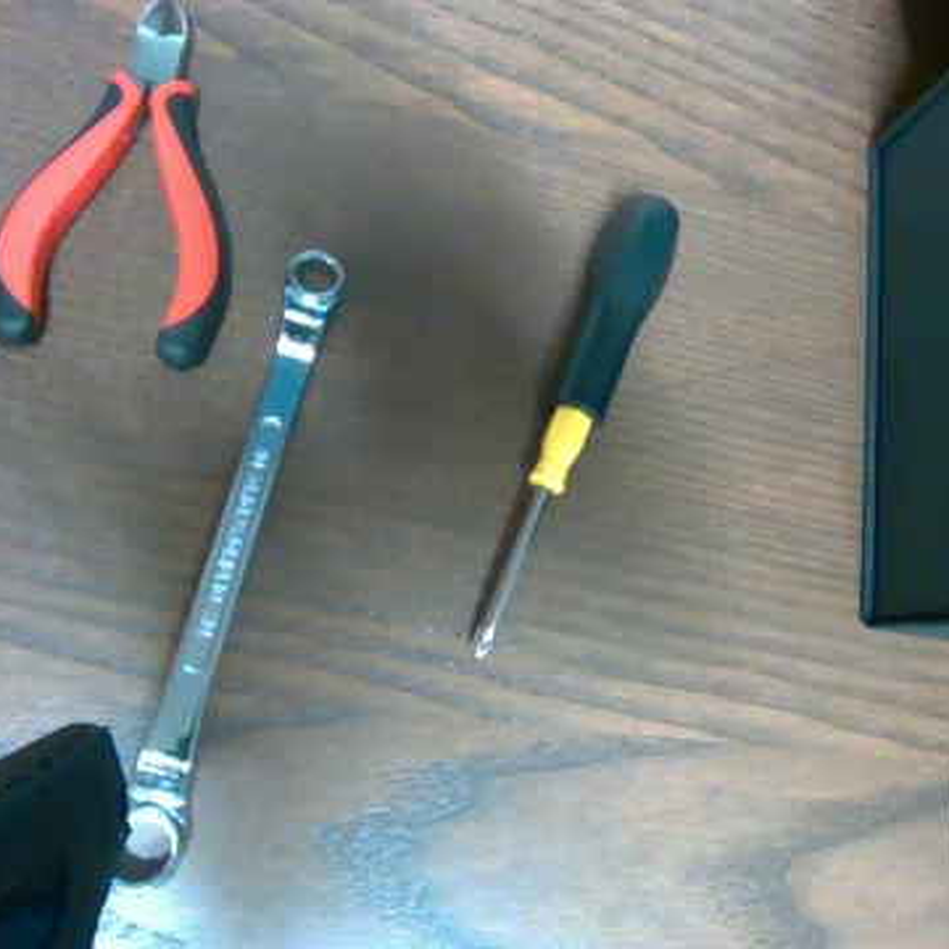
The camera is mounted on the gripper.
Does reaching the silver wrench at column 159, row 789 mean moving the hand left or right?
Left.
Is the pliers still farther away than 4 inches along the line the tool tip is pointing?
Yes.
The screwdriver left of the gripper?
No.
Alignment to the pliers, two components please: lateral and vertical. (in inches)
Left: 5.0 inches / up: 1.6 inches.
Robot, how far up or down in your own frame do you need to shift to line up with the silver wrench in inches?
Down: 3.3 inches.
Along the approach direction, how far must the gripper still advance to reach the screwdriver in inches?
Roughly 7.5 inches.
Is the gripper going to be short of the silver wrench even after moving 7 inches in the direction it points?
No.
